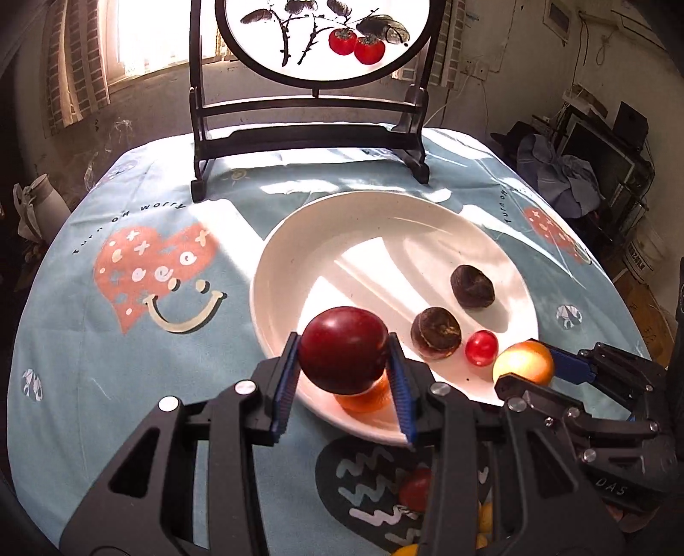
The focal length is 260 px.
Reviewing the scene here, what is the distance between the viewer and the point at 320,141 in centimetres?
37.5

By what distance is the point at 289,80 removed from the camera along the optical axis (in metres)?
0.30

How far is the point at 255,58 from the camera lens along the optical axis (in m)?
0.26

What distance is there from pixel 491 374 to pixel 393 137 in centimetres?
38.3

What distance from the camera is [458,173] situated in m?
0.43

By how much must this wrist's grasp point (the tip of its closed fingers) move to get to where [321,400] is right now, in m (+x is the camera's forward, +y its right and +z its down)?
(0.012, -0.012, 0.042)

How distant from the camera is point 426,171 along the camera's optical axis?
15.41 inches

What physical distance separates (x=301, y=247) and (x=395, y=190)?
190 millimetres

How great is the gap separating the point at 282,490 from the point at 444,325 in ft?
0.55

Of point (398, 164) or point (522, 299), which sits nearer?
point (522, 299)

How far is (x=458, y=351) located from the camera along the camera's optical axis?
197mm

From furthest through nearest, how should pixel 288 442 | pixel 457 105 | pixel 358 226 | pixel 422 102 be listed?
pixel 457 105 > pixel 422 102 > pixel 358 226 > pixel 288 442

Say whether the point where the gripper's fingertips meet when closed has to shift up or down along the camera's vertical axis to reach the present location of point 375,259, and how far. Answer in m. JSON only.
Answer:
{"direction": "up", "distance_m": 0.046}

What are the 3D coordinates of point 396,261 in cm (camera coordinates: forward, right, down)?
(26.1, 5.5, -1.0)

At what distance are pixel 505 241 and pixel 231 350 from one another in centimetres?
34.4

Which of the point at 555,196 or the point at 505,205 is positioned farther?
the point at 555,196

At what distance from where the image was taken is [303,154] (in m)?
0.41

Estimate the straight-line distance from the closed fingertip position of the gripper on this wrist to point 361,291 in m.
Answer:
0.10

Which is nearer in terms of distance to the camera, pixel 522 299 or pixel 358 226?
pixel 522 299

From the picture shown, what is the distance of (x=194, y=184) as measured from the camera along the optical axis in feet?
0.98

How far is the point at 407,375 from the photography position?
0.286 feet

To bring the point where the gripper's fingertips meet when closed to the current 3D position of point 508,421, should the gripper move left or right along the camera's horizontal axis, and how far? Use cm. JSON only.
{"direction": "right", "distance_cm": 4.9}

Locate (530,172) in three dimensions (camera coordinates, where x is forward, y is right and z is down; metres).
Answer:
(0.826, 0.780, -0.411)

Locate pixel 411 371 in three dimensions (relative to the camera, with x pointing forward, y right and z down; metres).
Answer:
(0.090, 0.025, 0.037)

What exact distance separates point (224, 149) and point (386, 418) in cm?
38.8

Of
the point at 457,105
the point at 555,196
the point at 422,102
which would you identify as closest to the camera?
the point at 422,102
